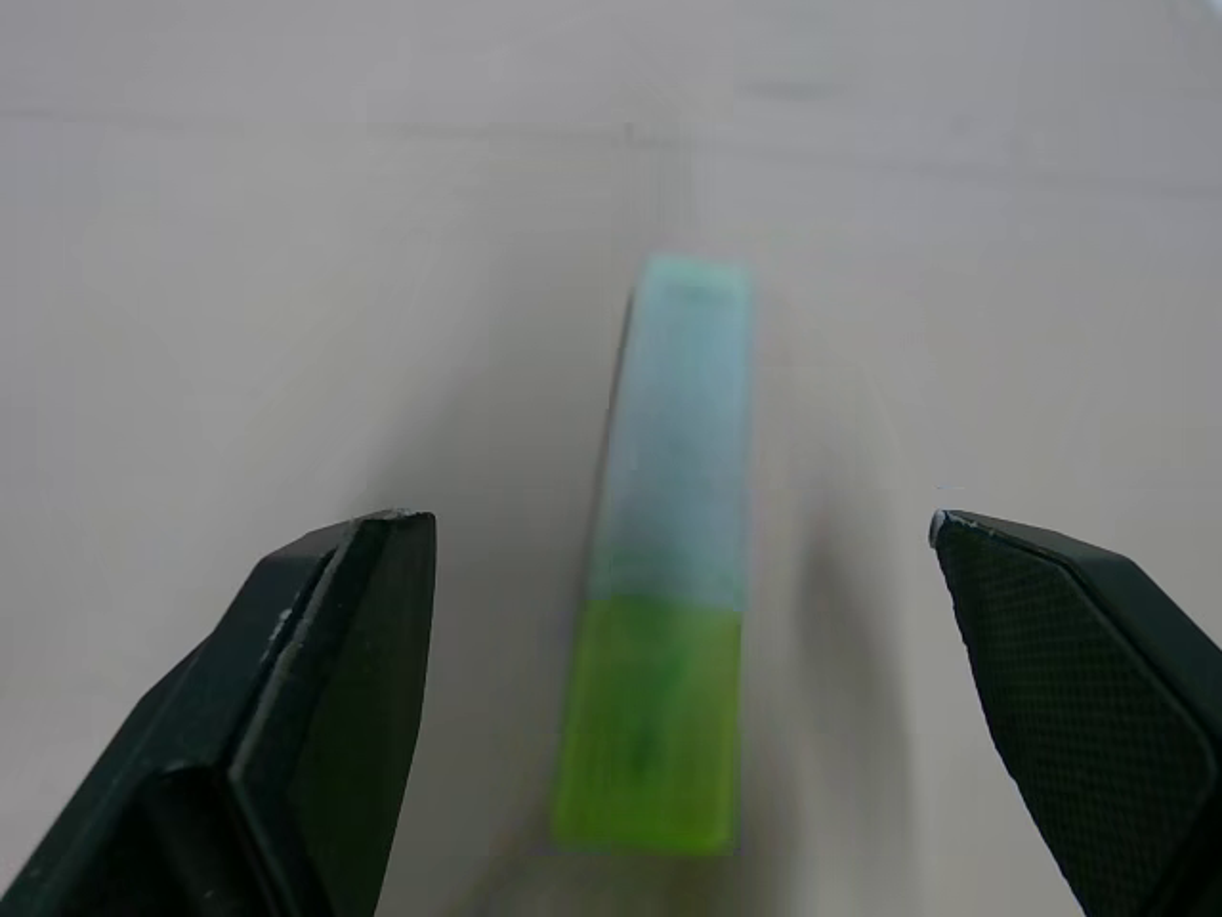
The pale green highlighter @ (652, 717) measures 3cm across.
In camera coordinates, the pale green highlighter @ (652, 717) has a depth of 11cm.
